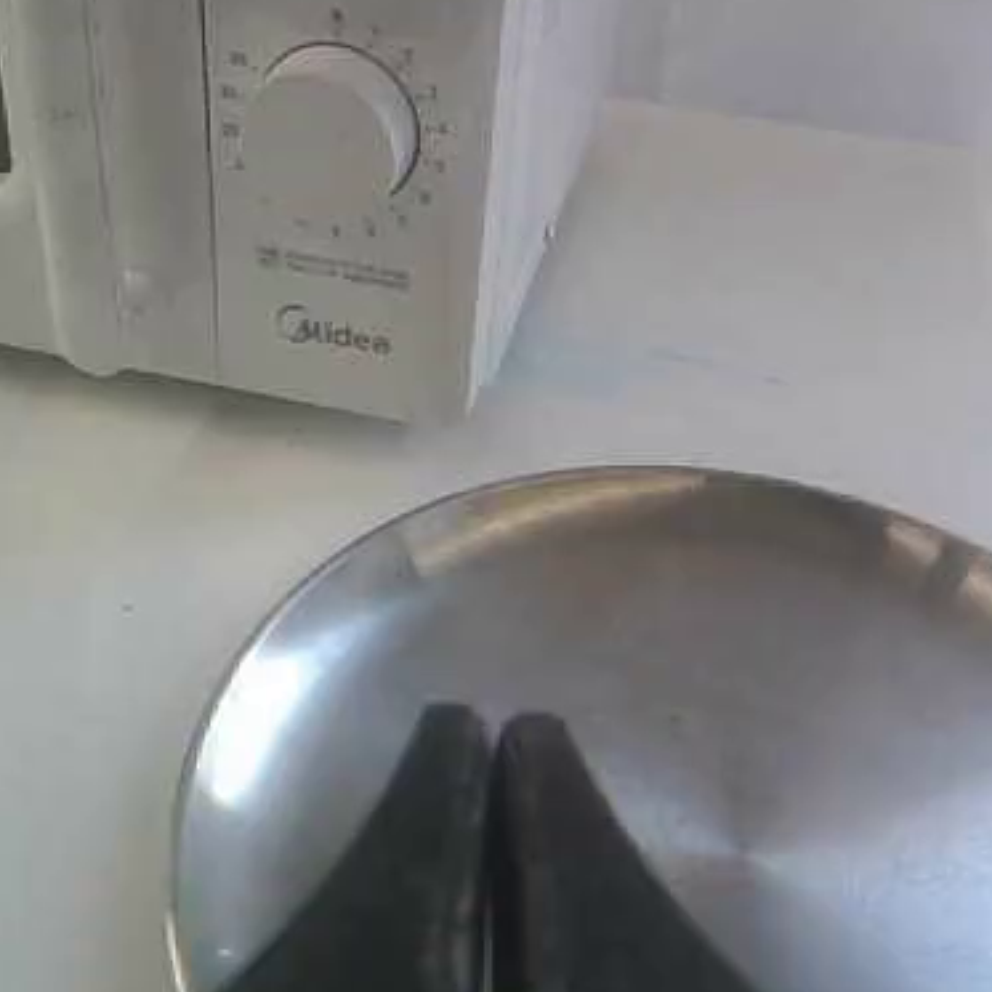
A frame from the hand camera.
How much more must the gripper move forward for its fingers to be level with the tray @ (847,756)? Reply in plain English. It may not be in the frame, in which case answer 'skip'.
Around 18.5 cm forward.
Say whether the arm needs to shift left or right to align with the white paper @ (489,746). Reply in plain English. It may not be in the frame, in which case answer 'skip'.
skip
